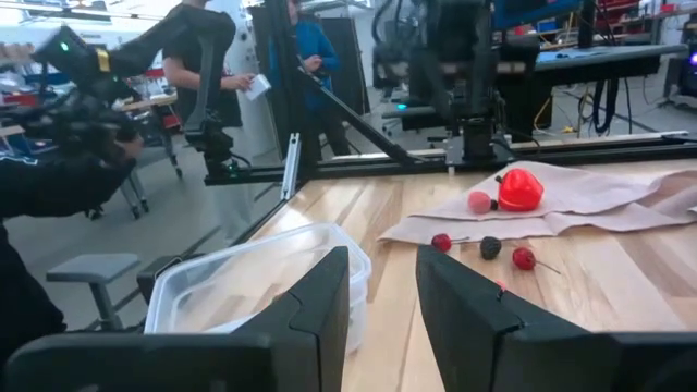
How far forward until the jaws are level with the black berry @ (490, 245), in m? 0.273 m
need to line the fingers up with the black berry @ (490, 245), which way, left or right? right
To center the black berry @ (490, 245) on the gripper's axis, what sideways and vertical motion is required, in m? 0.155 m to the right, 0.143 m down
